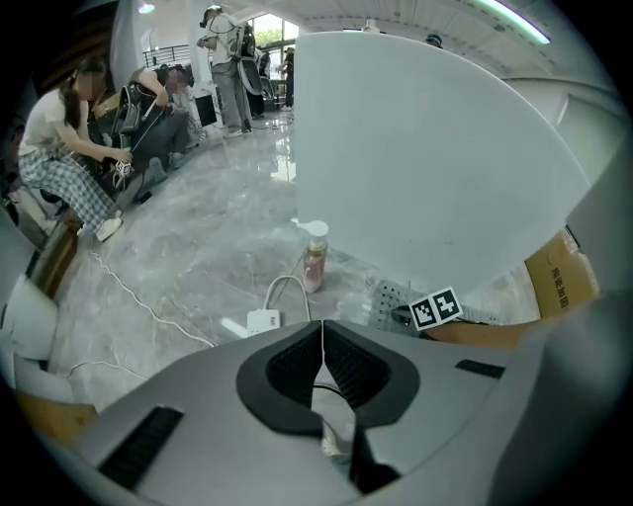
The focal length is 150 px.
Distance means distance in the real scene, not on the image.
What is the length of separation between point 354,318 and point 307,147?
46.6 centimetres

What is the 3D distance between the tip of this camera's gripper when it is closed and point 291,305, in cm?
34.2

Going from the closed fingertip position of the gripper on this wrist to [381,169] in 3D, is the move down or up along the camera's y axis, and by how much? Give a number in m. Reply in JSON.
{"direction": "up", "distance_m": 0.215}

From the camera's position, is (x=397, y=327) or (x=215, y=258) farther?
(x=215, y=258)

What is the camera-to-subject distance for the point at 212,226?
1.884ft

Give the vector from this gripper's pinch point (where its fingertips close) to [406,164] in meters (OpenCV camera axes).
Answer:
(0.157, -0.214, 0.125)

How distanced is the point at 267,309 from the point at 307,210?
0.314 m

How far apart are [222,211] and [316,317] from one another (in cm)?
62.8

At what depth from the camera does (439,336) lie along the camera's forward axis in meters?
0.229

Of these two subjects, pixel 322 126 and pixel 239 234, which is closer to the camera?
pixel 322 126

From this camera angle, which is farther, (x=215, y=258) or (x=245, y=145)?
(x=245, y=145)

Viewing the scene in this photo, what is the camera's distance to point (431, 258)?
14.49 inches

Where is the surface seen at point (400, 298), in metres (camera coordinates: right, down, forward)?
(0.263, 0.160, 0.440)

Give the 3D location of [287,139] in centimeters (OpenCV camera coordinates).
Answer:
(-30.4, -105.4, 122.2)

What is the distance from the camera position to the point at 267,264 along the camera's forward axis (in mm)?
492

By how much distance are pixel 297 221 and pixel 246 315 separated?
39.6 cm

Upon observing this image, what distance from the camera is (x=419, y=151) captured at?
20.6 cm

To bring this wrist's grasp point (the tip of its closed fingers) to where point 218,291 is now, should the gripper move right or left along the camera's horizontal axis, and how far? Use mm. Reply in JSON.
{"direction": "left", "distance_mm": 338}

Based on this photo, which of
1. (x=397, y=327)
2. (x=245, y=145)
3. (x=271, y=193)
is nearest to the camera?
(x=397, y=327)

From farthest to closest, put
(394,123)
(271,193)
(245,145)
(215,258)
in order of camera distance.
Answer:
(245,145) > (271,193) > (215,258) > (394,123)

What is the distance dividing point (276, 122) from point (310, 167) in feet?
7.396

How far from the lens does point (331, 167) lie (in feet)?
1.021

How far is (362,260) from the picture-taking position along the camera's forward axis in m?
0.519

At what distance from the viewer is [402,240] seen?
0.374 m

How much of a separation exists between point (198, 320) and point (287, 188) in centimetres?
69.4

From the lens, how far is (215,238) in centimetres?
54.0

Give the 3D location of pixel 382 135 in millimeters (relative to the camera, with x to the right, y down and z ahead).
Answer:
(112, -204, 217)
